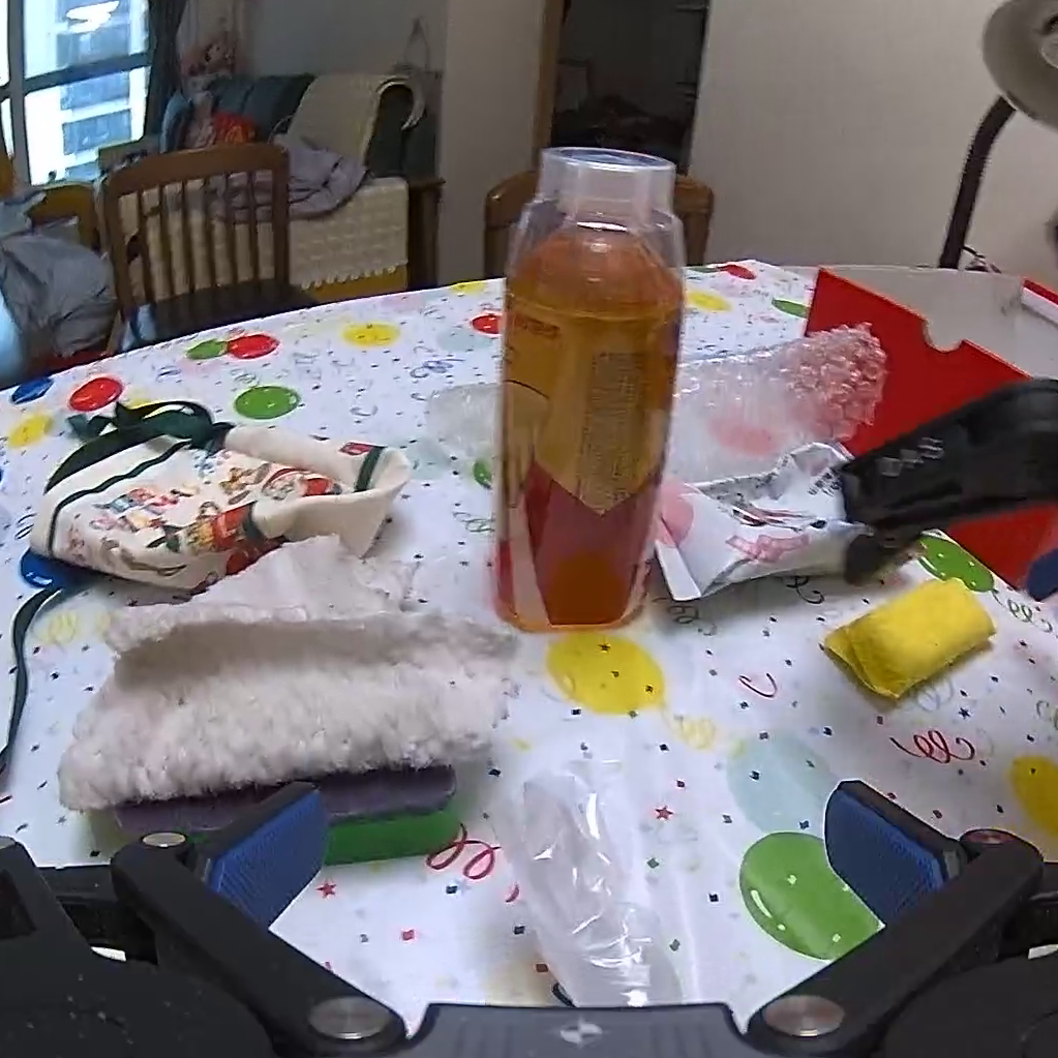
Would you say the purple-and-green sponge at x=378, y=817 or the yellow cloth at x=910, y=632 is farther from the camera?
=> The yellow cloth.
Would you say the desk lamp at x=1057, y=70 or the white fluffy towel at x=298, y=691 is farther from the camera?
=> The desk lamp.
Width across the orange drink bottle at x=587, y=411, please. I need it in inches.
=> 2.4 in.
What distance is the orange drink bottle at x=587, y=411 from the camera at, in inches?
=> 10.1 in.
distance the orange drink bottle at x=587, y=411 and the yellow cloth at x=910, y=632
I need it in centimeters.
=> 16.6 cm.
